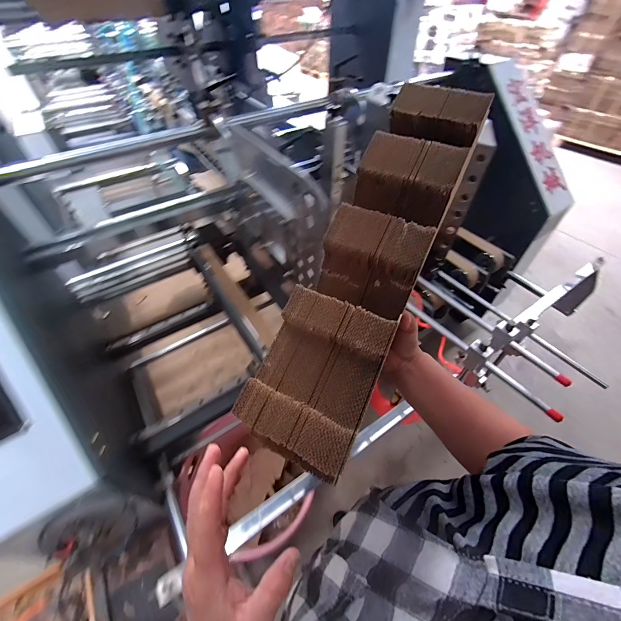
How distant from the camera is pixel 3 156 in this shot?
100.1 cm

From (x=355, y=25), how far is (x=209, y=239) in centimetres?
121.8

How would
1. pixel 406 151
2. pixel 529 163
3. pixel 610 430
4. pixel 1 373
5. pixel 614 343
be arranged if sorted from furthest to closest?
pixel 614 343 > pixel 610 430 > pixel 529 163 > pixel 1 373 > pixel 406 151

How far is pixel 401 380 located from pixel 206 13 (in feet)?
5.21

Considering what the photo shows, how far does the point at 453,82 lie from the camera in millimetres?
1200

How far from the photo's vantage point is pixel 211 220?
1271 mm

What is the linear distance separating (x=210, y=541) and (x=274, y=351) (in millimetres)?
147

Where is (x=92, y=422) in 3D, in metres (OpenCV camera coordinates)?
(-0.543, 0.280, 0.746)

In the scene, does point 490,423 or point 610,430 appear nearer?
point 490,423

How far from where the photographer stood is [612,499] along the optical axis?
0.595 ft

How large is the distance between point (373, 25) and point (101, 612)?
227.8 centimetres

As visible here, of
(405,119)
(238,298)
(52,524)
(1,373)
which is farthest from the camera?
(238,298)

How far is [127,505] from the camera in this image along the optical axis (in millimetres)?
713

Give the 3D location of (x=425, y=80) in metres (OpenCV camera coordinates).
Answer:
(0.480, -0.957, 1.244)

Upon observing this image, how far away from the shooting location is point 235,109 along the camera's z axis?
1.26 meters

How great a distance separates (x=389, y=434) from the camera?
4.254 ft

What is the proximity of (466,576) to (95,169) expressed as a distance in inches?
92.07

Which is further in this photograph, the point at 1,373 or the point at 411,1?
the point at 411,1

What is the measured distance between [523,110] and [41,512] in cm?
189.6

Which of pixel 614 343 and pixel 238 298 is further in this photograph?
pixel 614 343

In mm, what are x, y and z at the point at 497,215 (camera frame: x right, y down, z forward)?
(853, -436, 1369)

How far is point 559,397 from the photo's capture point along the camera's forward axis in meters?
1.41

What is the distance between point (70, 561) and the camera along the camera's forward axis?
2.190 ft
